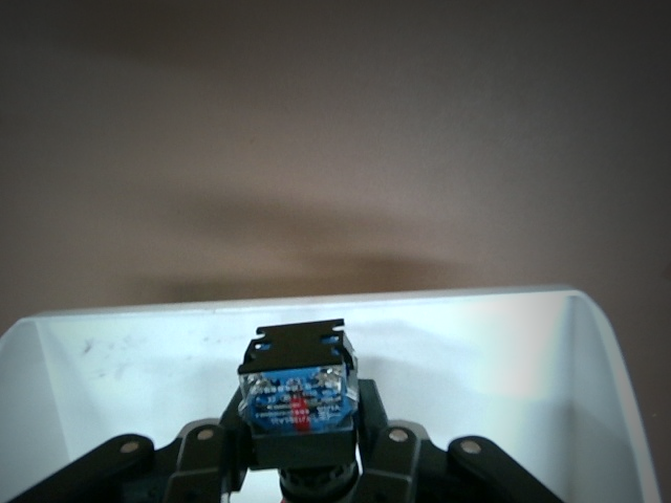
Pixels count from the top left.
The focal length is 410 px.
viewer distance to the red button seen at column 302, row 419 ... 12.6 cm.
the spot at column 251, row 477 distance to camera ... 18.8 cm.
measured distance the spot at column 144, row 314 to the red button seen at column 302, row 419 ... 11.4 cm.
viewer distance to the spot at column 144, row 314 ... 20.0 cm.
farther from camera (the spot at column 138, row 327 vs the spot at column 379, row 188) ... The spot at column 379, row 188.
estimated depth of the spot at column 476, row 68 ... 27.5 cm.
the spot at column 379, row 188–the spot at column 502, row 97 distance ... 10.4 cm.
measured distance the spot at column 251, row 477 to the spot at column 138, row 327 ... 9.0 cm.
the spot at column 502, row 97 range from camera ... 27.7 cm.
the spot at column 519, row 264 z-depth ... 30.0 cm.
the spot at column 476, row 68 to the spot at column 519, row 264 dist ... 14.3 cm.
